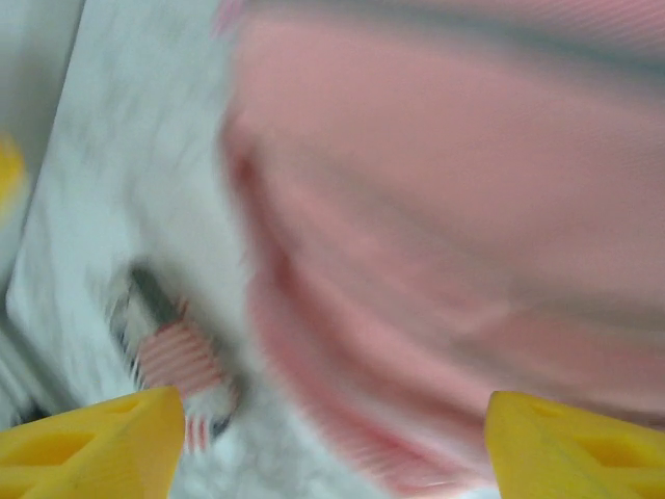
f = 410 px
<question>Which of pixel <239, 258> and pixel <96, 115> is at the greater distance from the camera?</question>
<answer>Pixel <96, 115></answer>
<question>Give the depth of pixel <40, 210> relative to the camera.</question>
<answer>0.493 m</answer>
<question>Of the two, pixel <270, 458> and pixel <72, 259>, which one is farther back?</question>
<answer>Pixel <72, 259></answer>
